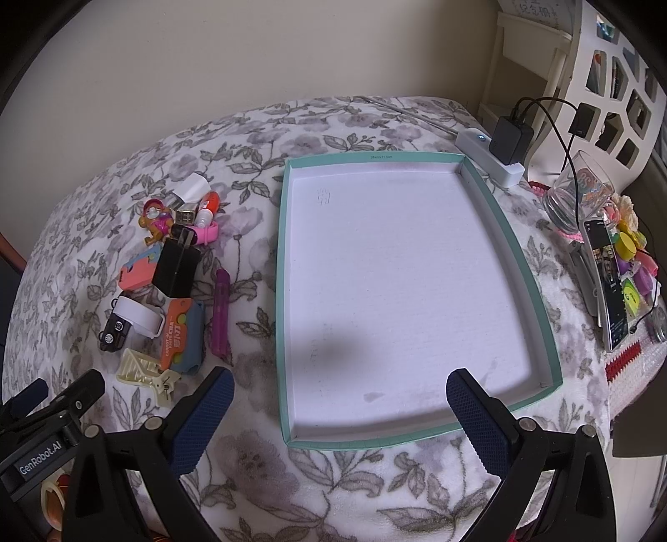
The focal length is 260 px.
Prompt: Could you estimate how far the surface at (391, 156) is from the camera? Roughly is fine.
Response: 0.27 metres

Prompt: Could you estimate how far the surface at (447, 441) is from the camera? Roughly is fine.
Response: 0.16 metres

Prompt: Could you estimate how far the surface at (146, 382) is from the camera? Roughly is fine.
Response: 0.16 metres

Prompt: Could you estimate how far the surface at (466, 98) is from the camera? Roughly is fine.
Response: 0.42 metres

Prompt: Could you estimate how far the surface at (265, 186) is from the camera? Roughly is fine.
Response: 0.29 metres

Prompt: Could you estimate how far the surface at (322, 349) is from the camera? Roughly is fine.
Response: 0.20 metres

